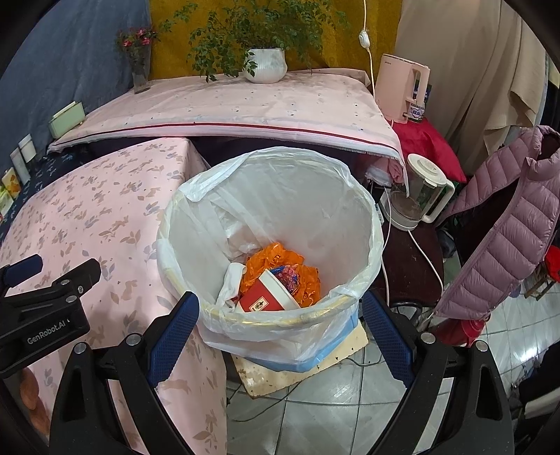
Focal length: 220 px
1. I'm trying to figure out if pixel (397, 129) or pixel (246, 341) is closer to the camera. Which?
A) pixel (246, 341)
B) pixel (397, 129)
A
2. Which of pixel (170, 133) and pixel (155, 89) is the camera farther from?
A) pixel (170, 133)
B) pixel (155, 89)
B
3. How far away from the viewer does pixel (126, 265) sit?
A) 1463 mm
B) 197 mm
C) 750 mm
D) 384 mm
B
4. How far off is pixel (242, 139) from pixel (155, 89)?
A) 1475 mm
B) 750 mm
C) 382 mm
D) 194 mm
B
5. distance from camera to pixel (98, 243)?
A) 349 mm
B) 215 mm
C) 132 mm
B
6. distance camera pixel (242, 139)
A) 512 mm
B) 848 mm
A
